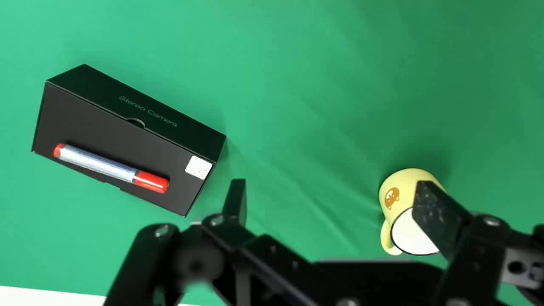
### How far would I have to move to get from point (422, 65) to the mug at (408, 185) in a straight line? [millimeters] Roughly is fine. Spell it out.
One hundred fifty-six millimetres

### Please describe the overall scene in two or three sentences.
A green surface holds a black box with a red and white marker resting on it at the left, and a yellow mug with a white interior at the right. Black gripper parts extend into the view from the bottom and right edges.

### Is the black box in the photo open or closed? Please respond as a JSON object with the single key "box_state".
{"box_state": "closed"}

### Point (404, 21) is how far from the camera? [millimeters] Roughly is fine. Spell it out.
Three hundred fifty-eight millimetres

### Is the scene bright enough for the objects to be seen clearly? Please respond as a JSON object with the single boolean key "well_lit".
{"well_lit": true}

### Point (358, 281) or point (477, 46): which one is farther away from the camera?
Point (477, 46)

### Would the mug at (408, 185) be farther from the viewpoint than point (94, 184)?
No

